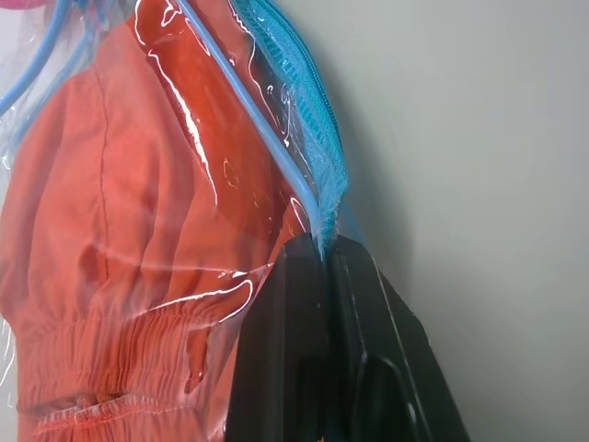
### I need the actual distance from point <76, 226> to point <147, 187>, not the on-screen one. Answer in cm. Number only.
3.5

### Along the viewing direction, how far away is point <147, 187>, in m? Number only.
0.126

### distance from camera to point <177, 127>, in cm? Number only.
12.7

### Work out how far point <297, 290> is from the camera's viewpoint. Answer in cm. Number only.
6.7

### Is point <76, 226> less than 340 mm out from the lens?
Yes.

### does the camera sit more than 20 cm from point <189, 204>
No.

